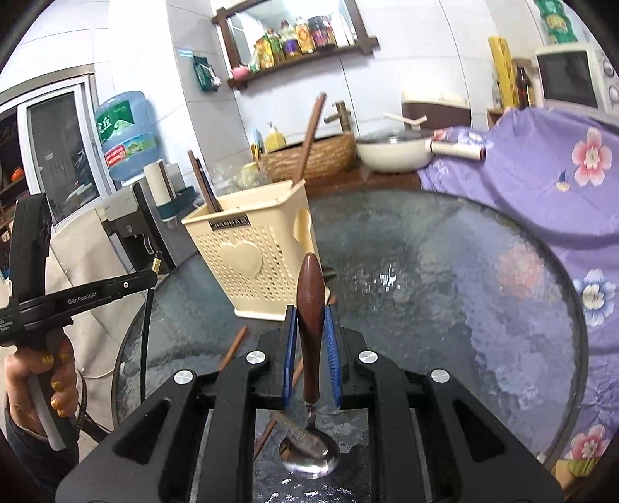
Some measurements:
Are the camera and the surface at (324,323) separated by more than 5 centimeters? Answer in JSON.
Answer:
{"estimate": true}
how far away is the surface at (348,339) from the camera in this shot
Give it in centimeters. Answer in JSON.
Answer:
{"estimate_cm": 8.8}
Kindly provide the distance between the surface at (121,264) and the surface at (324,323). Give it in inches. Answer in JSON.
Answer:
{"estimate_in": 48.1}
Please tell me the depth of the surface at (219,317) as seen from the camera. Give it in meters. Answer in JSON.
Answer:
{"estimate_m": 0.336}
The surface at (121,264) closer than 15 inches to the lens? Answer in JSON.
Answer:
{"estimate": false}
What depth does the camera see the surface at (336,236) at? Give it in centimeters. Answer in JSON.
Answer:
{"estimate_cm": 46.4}
